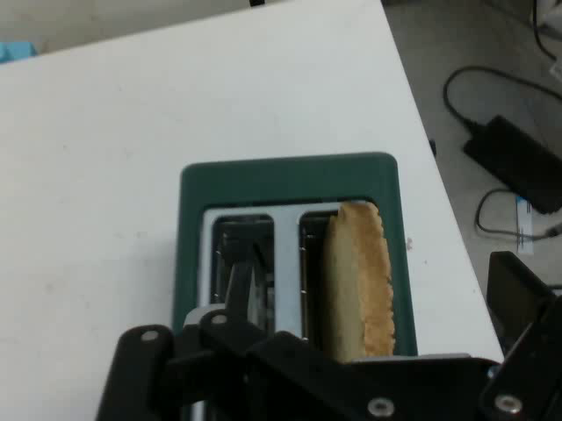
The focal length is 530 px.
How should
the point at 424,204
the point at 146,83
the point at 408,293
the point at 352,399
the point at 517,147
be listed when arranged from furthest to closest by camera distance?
the point at 517,147, the point at 146,83, the point at 424,204, the point at 408,293, the point at 352,399

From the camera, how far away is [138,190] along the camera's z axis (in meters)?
0.497

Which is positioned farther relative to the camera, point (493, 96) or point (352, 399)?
point (493, 96)

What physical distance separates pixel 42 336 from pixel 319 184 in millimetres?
290

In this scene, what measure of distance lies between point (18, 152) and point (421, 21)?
1.040 metres

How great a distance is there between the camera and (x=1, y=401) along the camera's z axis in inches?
16.92

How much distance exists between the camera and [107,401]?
103mm

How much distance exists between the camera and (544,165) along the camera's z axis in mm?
1060

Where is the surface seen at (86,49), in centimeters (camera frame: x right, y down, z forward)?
(-20.9, -17.2, 57.4)

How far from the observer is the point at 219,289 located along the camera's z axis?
0.989 ft

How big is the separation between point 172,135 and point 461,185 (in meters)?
0.746

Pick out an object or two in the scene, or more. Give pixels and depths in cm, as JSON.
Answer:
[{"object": "toast", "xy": [359, 281], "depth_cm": 22.4}]

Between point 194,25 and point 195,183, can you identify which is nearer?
point 195,183

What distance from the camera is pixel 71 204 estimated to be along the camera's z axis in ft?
1.629

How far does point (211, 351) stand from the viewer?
12.8cm

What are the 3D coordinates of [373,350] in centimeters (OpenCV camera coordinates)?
(3.7, 5.7, 21.5)

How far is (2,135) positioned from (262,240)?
1.150 ft

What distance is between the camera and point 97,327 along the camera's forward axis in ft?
1.465
